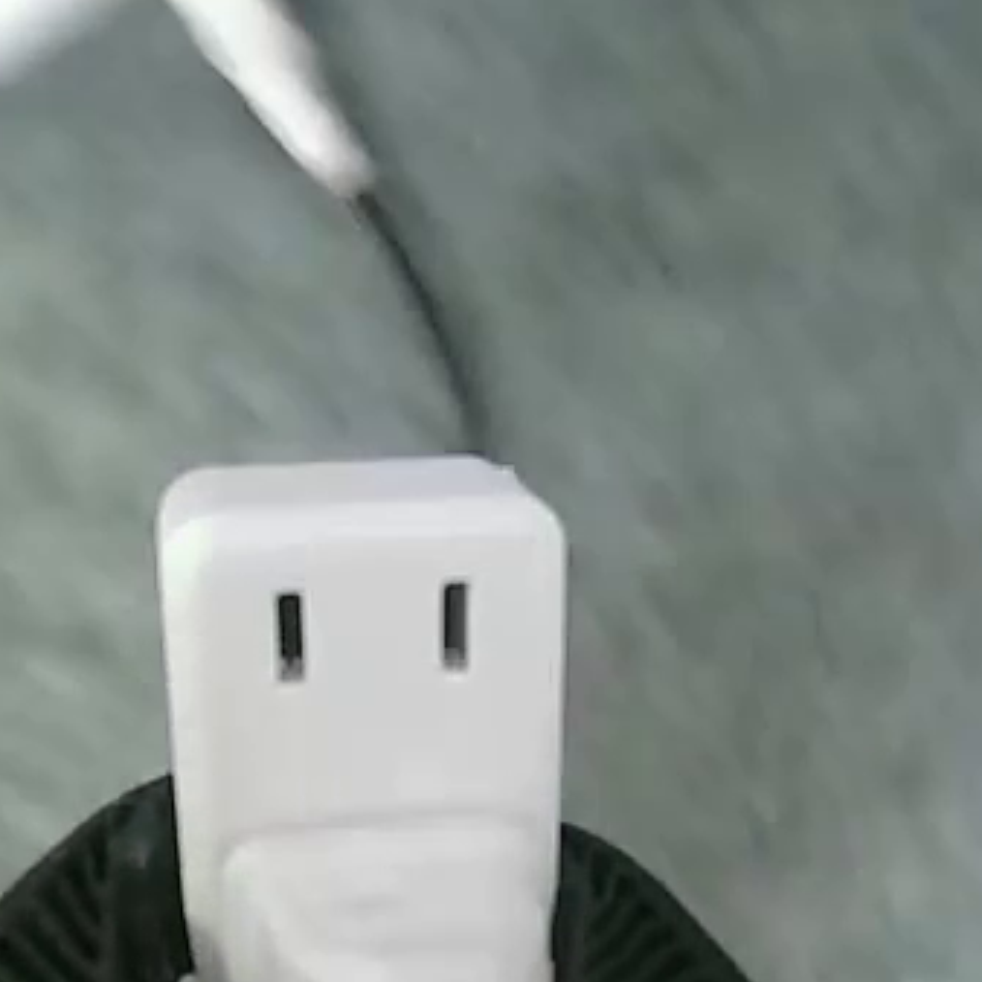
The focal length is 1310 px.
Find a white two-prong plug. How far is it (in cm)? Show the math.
Position in the image: (361, 608)
Edge pixels: (183, 874), (557, 848)
Size in the image = √((557 − 183)² + (874 − 848)²) = 375 px
Physical size ≈ 3.3 cm
Distance = focal length × physical size / size in the image = 1310 × 3.3 / 375 = 11.5 cm
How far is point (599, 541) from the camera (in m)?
0.214
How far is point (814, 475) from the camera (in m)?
0.211
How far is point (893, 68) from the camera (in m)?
0.193
